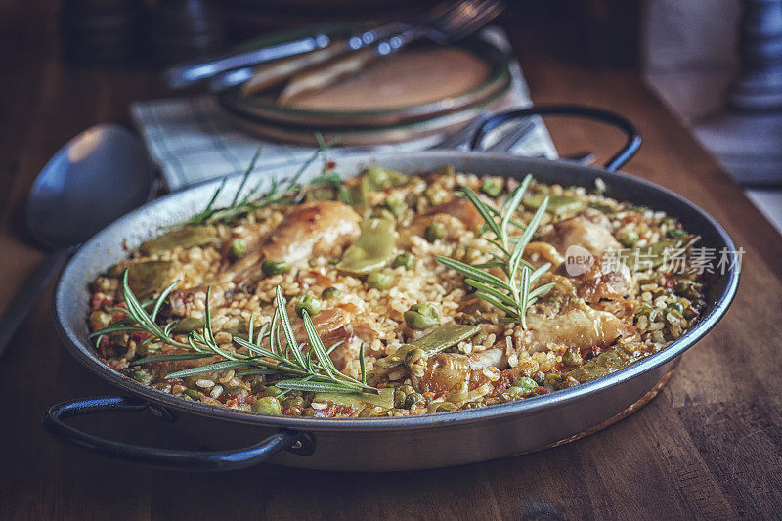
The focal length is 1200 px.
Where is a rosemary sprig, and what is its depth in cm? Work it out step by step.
Location: (258, 354)
Edge pixels: (94, 332), (375, 389)
Size in the image = sqrt((375 - 94)**2 + (389 - 332)**2) = 287 px
Real size ~ 14.5 cm
Depth = focal length * real size / size in the image = 1200 * 14.5 / 287 = 60.6 cm
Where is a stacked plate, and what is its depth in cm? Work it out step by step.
Location: (385, 99)
Edge pixels: (238, 122), (508, 75)
Size in the image = sqrt((508 - 238)**2 + (122 - 75)**2) = 274 px
Real size ~ 21.3 cm
Depth = focal length * real size / size in the image = 1200 * 21.3 / 274 = 93.3 cm
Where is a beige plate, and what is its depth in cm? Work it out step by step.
Location: (369, 132)
Edge pixels: (236, 124), (501, 103)
Size in the image = sqrt((501 - 236)**2 + (124 - 103)**2) = 266 px
Real size ~ 20.1 cm
Depth = focal length * real size / size in the image = 1200 * 20.1 / 266 = 90.7 cm
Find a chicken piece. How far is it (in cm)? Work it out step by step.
Location: (569, 322)
Edge pixels: (527, 320), (636, 331)
Size in the image = sqrt((636 - 527)**2 + (331 - 320)**2) = 110 px
Real size ~ 5.8 cm
Depth = focal length * real size / size in the image = 1200 * 5.8 / 110 = 63.3 cm
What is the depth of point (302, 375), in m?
0.607
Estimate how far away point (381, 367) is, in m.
0.616
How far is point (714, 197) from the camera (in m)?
0.844
